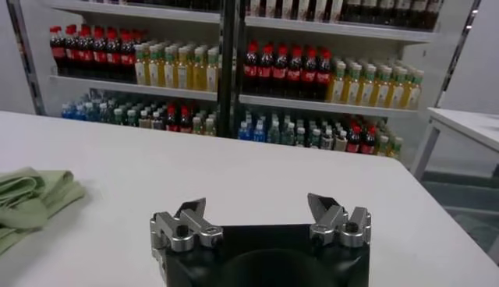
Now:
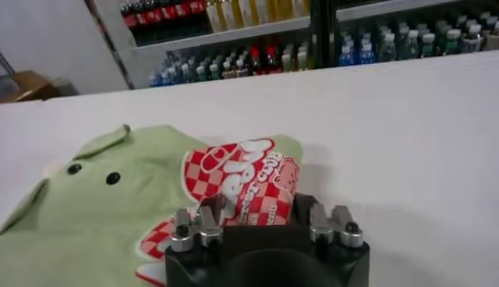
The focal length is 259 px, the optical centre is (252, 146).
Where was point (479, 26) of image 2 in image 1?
[330, 131]
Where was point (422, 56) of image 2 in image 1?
[297, 143]
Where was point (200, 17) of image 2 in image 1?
[128, 69]
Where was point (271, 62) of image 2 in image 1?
[183, 120]
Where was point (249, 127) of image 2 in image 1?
[117, 161]
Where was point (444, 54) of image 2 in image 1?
[311, 144]
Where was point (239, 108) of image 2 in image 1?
[117, 148]
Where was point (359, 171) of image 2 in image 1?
[168, 196]
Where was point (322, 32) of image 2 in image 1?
[225, 107]
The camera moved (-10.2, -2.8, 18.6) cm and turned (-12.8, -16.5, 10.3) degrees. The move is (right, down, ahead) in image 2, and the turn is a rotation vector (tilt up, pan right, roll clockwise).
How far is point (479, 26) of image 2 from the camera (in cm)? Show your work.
In image 1: (330, 131)
Lens distortion: small
Without the rotation = (330, 131) rotated by (12.8, 16.5, -10.3) degrees = (418, 40)
Parallax in x = 418 − 479 = -61 px
Pixels from centre = 418 − 252 = 166 px
Depth = (focal length × move right − pixels from centre × move ahead) / parallax = (259 × (-10.2) − 166 × 18.6) / (-61) = (-2641.8 − 3087.6) / (-61) = -5729.4 / (-61) = 93.9 cm
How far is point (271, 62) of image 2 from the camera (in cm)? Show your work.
In image 1: (183, 120)
Lens distortion: small
Without the rotation = (183, 120) rotated by (12.8, 16.5, -10.3) degrees = (249, 68)
Parallax in x = 249 − 271 = -22 px
Pixels from centre = 249 − 252 = -3 px
Depth = (focal length × move right − pixels from centre × move ahead) / parallax = (259 × (-10.2) − (-3) × 18.6) / (-22) = (-2641.8 − (-55.8)) / (-22) = -2586 / (-22) = 117.5 cm
